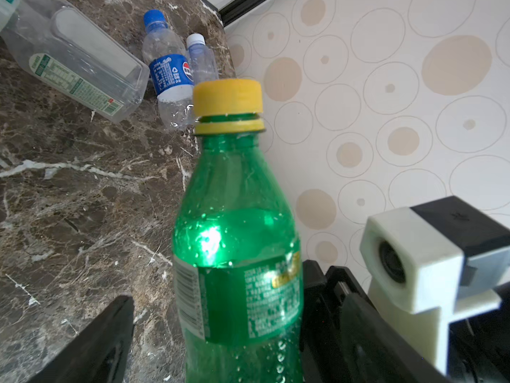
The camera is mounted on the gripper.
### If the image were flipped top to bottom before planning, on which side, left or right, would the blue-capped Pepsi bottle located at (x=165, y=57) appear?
left

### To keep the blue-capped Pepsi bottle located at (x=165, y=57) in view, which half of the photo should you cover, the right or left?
right

